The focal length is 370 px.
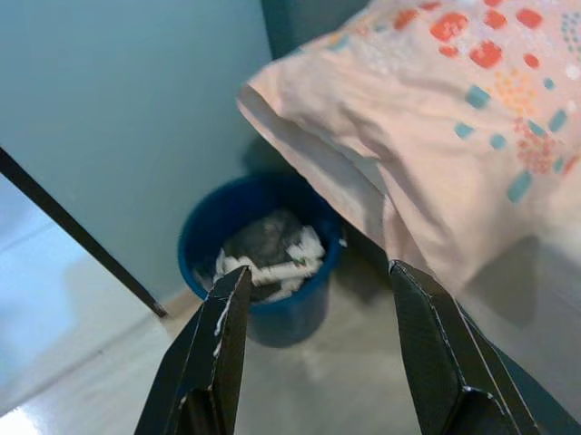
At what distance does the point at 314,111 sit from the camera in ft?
1.395

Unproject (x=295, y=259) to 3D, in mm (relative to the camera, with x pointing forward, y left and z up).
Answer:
(743, -3, -86)

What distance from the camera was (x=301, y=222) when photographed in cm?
79.0

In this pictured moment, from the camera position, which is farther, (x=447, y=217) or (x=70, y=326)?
(x=70, y=326)

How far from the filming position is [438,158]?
0.374m

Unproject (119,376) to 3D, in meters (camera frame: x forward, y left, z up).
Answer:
(0.825, 0.392, -0.359)

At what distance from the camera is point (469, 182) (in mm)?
372

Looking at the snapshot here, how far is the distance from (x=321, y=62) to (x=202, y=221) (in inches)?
16.10

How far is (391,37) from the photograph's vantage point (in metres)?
0.434

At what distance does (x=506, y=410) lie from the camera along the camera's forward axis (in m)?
0.062

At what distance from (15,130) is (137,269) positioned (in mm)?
361

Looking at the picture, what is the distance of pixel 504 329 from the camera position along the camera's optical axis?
497 mm

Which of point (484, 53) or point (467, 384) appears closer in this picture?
point (467, 384)

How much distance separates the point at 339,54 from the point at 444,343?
16.68 inches

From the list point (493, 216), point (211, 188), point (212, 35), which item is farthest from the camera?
point (211, 188)

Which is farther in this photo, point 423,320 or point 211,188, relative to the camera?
point 211,188

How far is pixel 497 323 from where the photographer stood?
1.645 ft

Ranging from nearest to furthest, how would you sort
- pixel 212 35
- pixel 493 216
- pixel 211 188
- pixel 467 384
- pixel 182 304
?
pixel 467 384, pixel 493 216, pixel 212 35, pixel 211 188, pixel 182 304

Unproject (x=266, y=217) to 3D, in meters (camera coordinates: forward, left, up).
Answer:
(0.793, 0.059, -0.002)

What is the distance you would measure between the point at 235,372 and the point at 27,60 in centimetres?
50.4

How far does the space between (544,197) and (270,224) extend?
19.85 inches

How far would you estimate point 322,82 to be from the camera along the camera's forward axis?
0.420 m

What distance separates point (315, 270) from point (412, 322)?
2.077 feet
